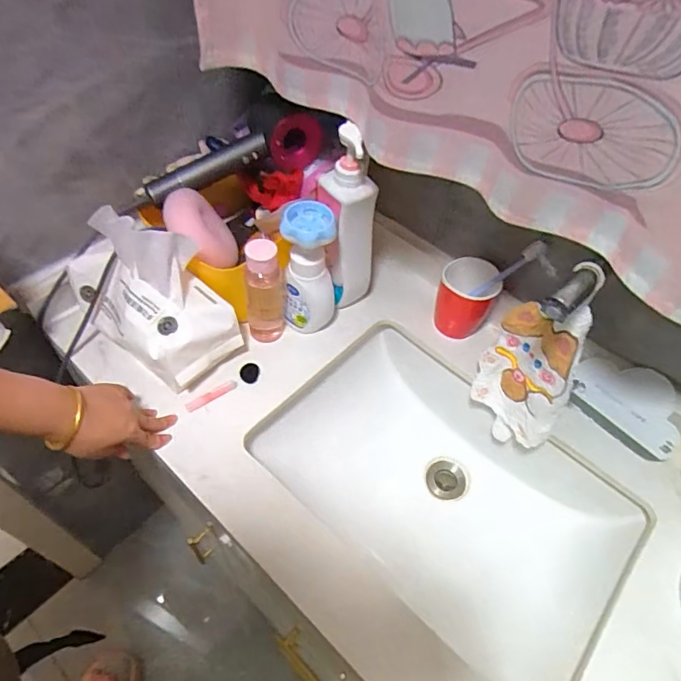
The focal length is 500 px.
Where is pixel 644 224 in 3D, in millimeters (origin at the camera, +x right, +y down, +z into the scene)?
(250, -95, 407)

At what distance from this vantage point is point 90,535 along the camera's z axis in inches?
47.82

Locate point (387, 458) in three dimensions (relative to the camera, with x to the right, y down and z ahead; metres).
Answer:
(0.074, 0.188, 0.786)

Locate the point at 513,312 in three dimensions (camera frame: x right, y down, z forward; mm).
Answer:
(203, -33, 581)

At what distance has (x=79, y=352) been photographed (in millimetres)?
681

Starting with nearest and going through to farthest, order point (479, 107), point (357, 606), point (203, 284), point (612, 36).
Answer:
point (612, 36) → point (479, 107) → point (357, 606) → point (203, 284)

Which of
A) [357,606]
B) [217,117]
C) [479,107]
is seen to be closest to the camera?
[479,107]

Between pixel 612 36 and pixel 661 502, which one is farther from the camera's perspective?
pixel 661 502

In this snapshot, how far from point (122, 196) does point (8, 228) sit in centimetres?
14.7

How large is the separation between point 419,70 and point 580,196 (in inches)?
7.00

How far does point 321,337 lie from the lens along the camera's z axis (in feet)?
2.378

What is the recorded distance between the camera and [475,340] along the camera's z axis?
29.31 inches

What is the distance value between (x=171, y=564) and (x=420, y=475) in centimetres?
83.3

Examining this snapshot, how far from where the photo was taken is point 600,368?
66.8cm

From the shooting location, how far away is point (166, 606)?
4.037ft

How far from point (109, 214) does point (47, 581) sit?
1.170 m

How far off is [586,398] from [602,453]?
75 millimetres

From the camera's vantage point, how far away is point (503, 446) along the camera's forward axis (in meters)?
0.749

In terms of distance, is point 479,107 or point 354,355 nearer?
point 479,107

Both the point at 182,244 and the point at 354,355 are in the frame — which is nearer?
the point at 182,244

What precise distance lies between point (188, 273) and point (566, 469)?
1.932 feet

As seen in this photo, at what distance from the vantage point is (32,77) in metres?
0.571

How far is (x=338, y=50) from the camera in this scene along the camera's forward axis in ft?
1.710
